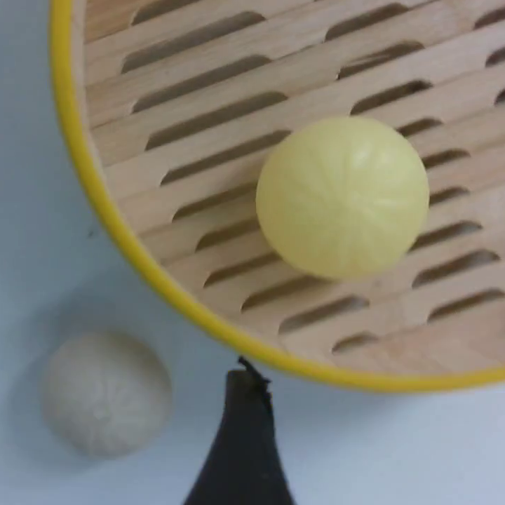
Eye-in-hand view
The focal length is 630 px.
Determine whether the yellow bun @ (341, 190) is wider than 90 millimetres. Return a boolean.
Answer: false
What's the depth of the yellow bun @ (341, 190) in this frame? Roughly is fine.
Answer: 19 centimetres
